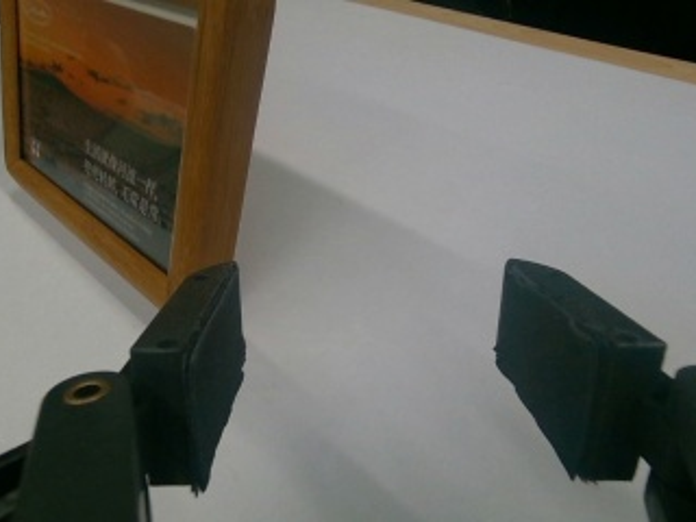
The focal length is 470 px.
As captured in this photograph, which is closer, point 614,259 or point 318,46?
point 614,259

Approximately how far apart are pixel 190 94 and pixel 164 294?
0.242 feet

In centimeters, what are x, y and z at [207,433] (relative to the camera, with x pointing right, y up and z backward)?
(-2.1, -2.6, -7.0)

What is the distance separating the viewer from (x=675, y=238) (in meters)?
0.22

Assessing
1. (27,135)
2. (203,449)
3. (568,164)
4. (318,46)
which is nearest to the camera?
(203,449)

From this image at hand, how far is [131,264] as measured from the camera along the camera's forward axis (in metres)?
0.19

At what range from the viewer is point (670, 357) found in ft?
0.57

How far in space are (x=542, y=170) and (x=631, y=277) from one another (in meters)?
0.08

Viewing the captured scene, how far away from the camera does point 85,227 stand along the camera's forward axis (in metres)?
0.20

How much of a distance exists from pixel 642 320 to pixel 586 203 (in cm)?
7.3

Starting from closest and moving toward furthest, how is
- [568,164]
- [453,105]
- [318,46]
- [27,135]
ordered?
[27,135] → [568,164] → [453,105] → [318,46]

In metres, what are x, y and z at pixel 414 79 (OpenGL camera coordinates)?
(0.048, 0.131, -0.343)

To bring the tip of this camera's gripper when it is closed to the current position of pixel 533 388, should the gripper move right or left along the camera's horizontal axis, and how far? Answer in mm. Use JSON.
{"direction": "right", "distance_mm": 29}

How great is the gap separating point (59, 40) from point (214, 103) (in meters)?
0.11

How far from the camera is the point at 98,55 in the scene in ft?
0.62

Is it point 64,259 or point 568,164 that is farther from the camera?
point 568,164

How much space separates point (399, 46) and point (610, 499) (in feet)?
1.15

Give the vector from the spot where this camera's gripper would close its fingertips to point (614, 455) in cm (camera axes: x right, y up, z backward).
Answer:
(3.5, -2.0, 4.1)

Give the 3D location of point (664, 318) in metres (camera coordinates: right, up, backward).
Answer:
(0.123, -0.022, -0.187)

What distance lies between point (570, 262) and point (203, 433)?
0.607ft

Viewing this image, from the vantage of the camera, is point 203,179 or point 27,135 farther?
point 27,135

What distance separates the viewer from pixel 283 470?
0.14 m

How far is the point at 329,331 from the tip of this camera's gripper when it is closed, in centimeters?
7.3

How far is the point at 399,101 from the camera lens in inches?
12.56

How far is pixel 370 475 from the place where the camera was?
144 millimetres

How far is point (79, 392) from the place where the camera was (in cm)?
6.2

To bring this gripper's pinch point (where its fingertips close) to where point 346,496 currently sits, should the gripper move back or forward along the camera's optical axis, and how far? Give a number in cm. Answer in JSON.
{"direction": "forward", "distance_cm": 2.6}
